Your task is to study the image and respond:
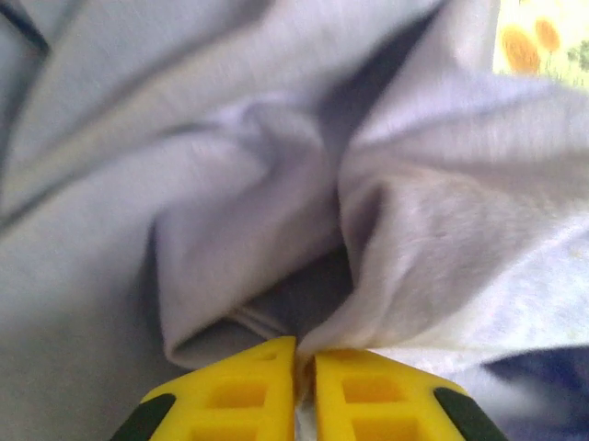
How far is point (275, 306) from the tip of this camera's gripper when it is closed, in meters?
0.026

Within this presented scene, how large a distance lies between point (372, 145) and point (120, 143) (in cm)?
8.3

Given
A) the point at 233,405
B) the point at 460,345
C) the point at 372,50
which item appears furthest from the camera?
the point at 372,50

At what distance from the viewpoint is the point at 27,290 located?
9.8cm

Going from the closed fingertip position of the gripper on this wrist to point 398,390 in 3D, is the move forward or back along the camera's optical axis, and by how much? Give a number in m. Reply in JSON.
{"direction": "back", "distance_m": 0.028}

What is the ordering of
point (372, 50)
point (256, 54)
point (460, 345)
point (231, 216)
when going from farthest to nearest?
point (372, 50)
point (256, 54)
point (231, 216)
point (460, 345)

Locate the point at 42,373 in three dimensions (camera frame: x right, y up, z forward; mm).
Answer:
(-70, -42, 97)

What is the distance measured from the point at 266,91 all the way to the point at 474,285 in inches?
4.28

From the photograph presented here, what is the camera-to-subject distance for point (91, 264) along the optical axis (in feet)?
0.350

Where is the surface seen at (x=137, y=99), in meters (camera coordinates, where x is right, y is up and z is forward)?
(-0.056, 0.042, 0.124)

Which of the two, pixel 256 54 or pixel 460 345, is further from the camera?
pixel 256 54

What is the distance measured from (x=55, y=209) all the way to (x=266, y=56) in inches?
3.80

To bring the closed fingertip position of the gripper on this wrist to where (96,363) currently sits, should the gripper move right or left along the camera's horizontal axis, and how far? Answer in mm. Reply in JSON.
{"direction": "left", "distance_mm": 61}

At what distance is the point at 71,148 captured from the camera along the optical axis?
108 mm

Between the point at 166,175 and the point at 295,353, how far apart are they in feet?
0.232

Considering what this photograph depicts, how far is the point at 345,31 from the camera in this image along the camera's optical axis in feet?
0.515

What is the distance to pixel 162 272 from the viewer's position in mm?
108

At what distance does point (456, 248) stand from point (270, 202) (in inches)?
2.25

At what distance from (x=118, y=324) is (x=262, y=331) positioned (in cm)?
4.4

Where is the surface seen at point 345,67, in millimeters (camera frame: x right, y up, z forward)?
(22, 70, 163)

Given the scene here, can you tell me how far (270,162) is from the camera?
0.421ft

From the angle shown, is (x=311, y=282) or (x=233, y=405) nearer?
(x=233, y=405)

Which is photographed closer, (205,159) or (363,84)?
(205,159)

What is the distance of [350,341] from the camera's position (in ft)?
0.262

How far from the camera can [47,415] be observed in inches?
3.75

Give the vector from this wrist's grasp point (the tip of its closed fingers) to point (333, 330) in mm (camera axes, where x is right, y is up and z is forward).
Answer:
(6, 10, -13)

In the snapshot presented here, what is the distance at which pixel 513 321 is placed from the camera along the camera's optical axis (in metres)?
0.098
